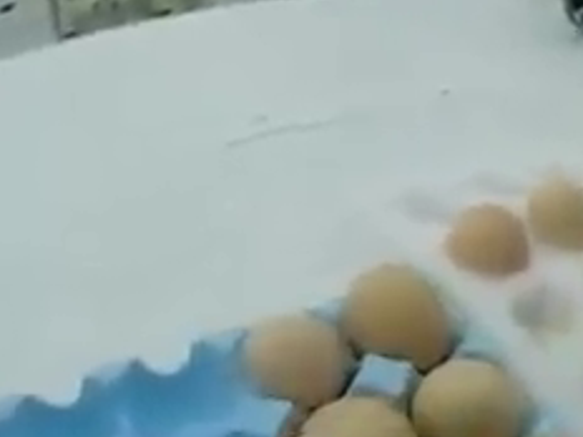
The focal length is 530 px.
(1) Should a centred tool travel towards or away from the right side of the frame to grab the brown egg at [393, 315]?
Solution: Towards.
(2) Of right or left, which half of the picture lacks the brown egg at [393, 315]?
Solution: Left.
